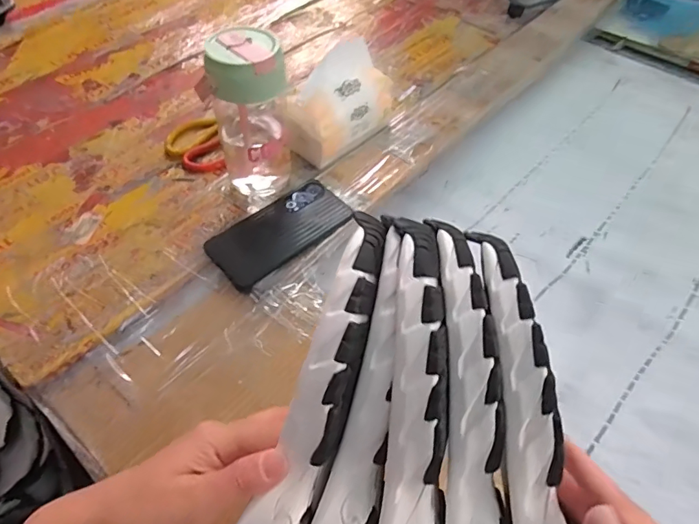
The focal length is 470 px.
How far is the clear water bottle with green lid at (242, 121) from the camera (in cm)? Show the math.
Edge pixels: (239, 26), (247, 196)
Actual size across the line of sight ≈ 19.8 cm
Apparent size = √((247 - 239)² + (196 - 26)²) = 170 px
Depth = focal length · actual size / apparent size = 470 · 19.8 / 170 = 54.7 cm
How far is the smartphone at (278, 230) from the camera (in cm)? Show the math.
Edge pixels: (221, 271), (332, 192)
Actual size across the line of sight ≈ 15.9 cm
Apparent size = √((332 - 221)² + (271 - 192)²) = 136 px
Depth = focal length · actual size / apparent size = 470 · 15.9 / 136 = 54.9 cm
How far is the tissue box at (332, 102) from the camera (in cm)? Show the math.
Edge pixels: (293, 151), (376, 68)
Actual size across the line of sight ≈ 16.1 cm
Apparent size = √((376 - 293)² + (151 - 68)²) = 117 px
Depth = focal length · actual size / apparent size = 470 · 16.1 / 117 = 64.7 cm
